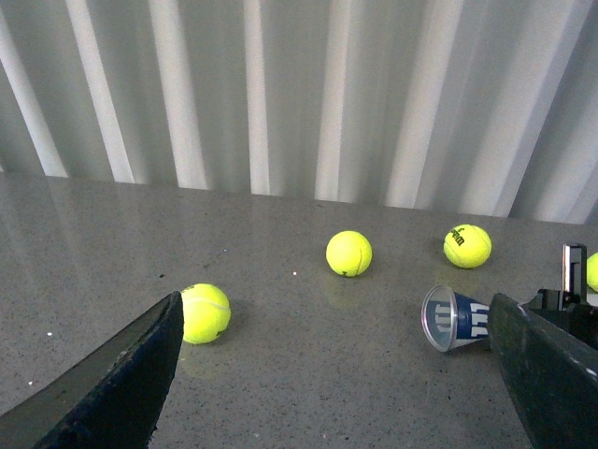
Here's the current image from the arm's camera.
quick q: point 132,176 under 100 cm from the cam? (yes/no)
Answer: Yes
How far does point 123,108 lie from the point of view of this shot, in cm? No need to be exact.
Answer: 71
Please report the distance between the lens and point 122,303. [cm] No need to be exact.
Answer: 48
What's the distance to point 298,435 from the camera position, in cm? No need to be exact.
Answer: 34
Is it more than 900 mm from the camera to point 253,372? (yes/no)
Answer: No
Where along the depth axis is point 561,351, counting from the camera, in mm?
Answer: 75
